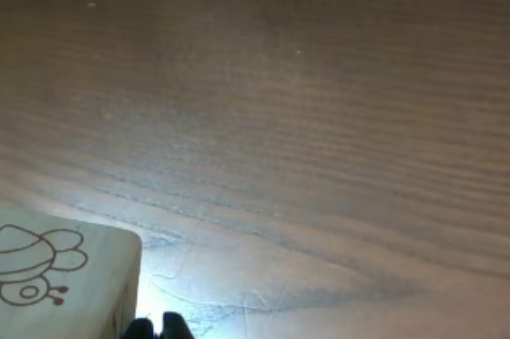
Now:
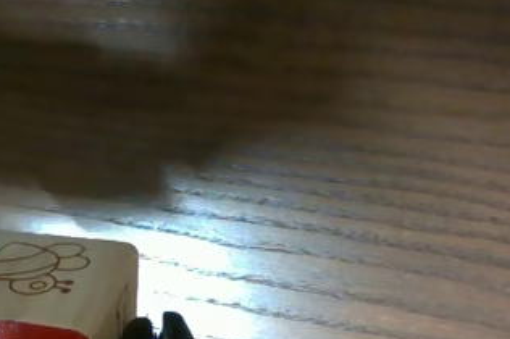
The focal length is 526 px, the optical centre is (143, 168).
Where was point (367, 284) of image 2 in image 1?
[337, 204]
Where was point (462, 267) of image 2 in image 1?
[383, 195]
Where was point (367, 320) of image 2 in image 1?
[338, 224]
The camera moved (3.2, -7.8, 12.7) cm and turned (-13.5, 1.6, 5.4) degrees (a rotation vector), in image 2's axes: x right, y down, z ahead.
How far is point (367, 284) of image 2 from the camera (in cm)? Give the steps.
Same point in image 1: (337, 204)
Lens distortion: small
With the camera's turn undone = (337, 204) rotated by (13.5, -1.6, -5.4) degrees = (320, 62)
Parallax in y = 62 - 284 = -222 px
Pixels from centre = 62 - 168 = -106 px
Depth = (focal length * move down - pixels from centre * move ahead) / parallax = (526 * (-7.8) - (-106) * 12.7) / (-222) = (-4102.8 - (-1346.2)) / (-222) = -2756.6 / (-222) = 12.4 cm
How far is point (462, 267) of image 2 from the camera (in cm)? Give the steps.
Same point in image 1: (383, 195)
Lens distortion: small
With the camera's turn undone = (383, 195) rotated by (13.5, -1.6, -5.4) degrees = (366, 48)
Parallax in y = 48 - 267 = -219 px
Pixels from centre = 48 - 168 = -120 px
Depth = (focal length * move down - pixels from centre * move ahead) / parallax = (526 * (-7.8) - (-120) * 12.7) / (-219) = (-4102.8 - (-1524)) / (-219) = -2578.8 / (-219) = 11.8 cm
